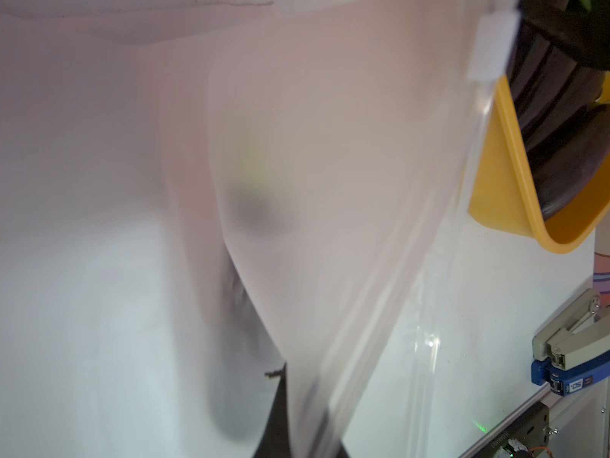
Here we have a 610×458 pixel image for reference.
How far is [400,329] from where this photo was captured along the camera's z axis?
250 millimetres

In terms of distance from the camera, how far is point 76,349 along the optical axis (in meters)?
0.140

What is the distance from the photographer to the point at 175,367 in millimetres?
164

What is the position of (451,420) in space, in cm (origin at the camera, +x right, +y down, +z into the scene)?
(16.8, 20.5, 30.1)

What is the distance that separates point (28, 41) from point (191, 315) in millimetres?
156

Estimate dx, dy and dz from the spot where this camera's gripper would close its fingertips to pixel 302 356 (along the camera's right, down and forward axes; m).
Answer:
(0.001, 0.046, 0.109)

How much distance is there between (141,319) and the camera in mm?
152

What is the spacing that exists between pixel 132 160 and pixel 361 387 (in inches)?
9.70

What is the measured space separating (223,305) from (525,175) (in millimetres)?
227

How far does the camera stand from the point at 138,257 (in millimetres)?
147

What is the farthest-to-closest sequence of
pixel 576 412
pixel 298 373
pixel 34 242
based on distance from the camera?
1. pixel 576 412
2. pixel 34 242
3. pixel 298 373

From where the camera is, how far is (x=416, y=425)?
27.7 cm

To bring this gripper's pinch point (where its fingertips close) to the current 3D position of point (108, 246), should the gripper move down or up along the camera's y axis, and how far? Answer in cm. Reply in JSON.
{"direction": "up", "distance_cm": 4.0}

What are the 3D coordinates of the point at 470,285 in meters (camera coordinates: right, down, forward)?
(0.178, 0.057, 0.283)

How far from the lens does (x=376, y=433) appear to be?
0.254 meters

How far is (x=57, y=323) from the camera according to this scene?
135mm

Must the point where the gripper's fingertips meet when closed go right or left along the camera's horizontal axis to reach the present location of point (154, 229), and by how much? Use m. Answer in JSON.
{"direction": "left", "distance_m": 0.086}

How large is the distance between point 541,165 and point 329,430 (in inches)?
11.01

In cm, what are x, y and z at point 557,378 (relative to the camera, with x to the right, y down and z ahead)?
(32.0, 17.7, 33.7)

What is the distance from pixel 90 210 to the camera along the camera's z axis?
135 mm

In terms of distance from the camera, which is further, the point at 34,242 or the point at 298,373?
the point at 34,242

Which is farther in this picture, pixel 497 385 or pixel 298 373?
pixel 497 385

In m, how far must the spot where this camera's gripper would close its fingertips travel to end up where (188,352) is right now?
0.105

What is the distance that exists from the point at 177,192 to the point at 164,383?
0.376 feet

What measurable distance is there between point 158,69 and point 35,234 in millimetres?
104

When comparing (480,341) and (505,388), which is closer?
(480,341)

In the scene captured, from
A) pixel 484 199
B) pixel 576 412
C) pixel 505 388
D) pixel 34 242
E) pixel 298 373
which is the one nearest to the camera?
pixel 298 373
